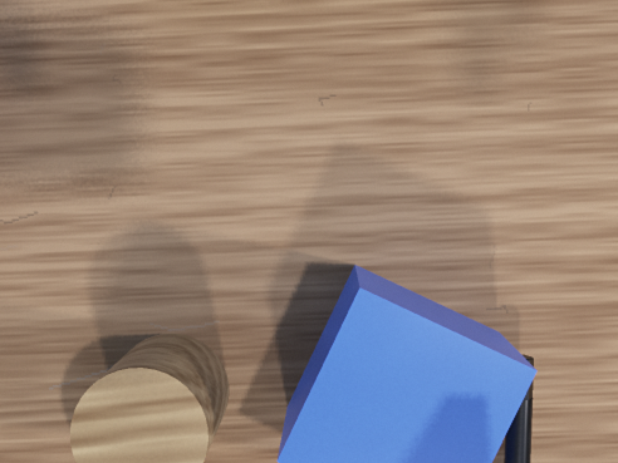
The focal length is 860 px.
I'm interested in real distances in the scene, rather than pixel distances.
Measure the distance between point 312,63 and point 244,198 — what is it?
3.9 cm

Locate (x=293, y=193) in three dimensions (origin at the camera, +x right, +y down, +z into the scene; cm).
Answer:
(-0.4, -1.0, 22.0)

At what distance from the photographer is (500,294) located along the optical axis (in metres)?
0.221

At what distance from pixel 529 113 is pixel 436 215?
3.5cm

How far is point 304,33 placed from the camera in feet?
0.712

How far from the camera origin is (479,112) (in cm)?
21.7

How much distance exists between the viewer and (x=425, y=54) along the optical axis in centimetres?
21.6

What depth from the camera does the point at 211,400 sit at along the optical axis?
0.649ft

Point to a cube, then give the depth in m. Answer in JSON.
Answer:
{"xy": [403, 402], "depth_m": 0.182}

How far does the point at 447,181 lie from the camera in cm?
21.9

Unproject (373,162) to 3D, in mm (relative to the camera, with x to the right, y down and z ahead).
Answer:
(17, -18, 219)

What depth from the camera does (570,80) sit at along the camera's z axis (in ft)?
0.709

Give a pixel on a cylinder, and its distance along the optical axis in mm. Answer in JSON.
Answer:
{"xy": [151, 419], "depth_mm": 188}

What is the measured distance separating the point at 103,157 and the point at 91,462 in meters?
0.077

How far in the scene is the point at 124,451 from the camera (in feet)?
0.618

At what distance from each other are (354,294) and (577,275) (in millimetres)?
69
